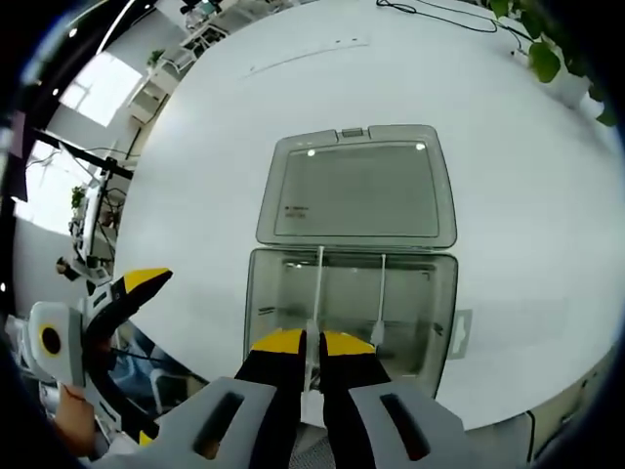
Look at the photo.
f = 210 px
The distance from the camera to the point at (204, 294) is 24.0 cm.
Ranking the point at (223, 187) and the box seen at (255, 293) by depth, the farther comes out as the point at (223, 187).
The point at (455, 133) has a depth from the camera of 16.6 cm.
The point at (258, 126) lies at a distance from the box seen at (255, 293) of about 23.7 cm.
